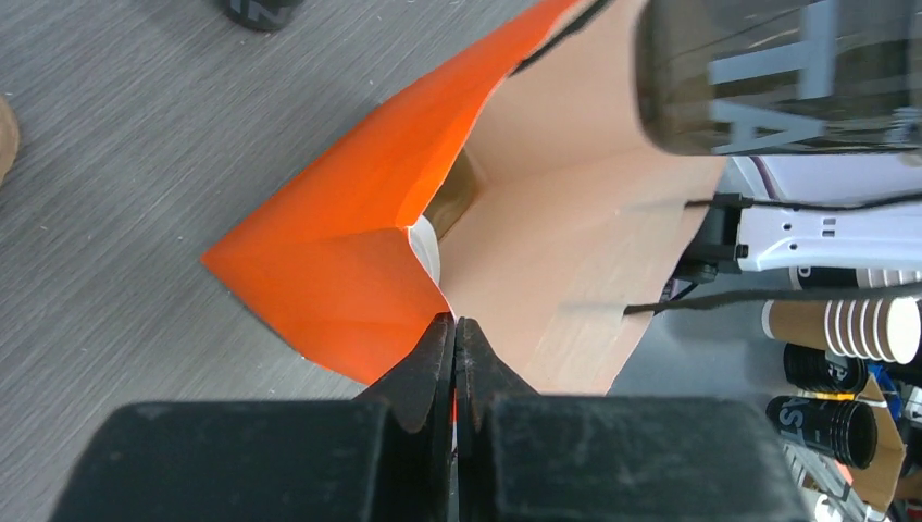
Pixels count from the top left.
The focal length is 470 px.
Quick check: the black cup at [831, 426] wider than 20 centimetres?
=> nope
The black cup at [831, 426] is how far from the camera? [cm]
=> 63.3
